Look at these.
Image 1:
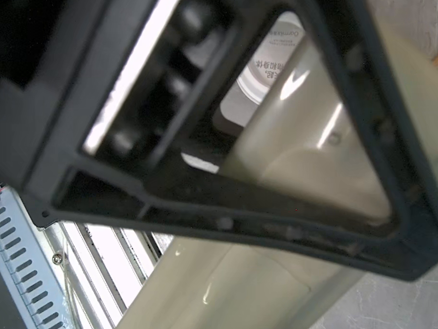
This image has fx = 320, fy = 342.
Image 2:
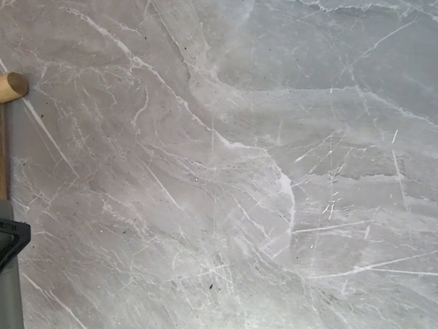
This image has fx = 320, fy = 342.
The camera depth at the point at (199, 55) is 35.6 centimeters.
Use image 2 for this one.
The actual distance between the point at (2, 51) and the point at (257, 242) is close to 39.9 centimeters.
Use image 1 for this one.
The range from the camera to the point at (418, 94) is 6.2 centimeters.
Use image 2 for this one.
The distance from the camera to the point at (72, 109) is 39.9 centimeters.
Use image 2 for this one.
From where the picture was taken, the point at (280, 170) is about 30.1 centimeters away.
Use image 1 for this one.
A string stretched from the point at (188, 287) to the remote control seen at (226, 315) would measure 1.3 centimeters.
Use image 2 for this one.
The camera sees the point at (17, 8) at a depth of 46.2 centimeters.
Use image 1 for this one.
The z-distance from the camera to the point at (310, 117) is 6.7 centimeters.
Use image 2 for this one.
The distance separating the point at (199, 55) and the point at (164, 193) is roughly 14.2 centimeters.
